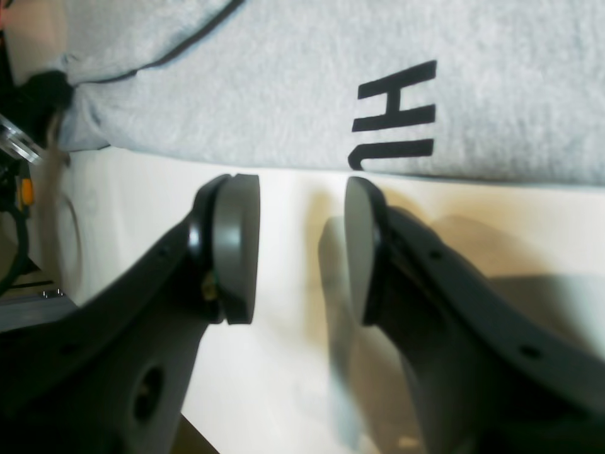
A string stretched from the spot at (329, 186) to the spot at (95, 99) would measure 33.4 cm.
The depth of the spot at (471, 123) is 12.2 cm.
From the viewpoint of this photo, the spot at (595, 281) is 10.3 cm away.
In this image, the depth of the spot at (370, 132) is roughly 15.1 cm.
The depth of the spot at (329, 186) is 16.9 cm.
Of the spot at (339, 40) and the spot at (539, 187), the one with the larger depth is the spot at (339, 40).
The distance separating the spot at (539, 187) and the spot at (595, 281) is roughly 3.2 cm.
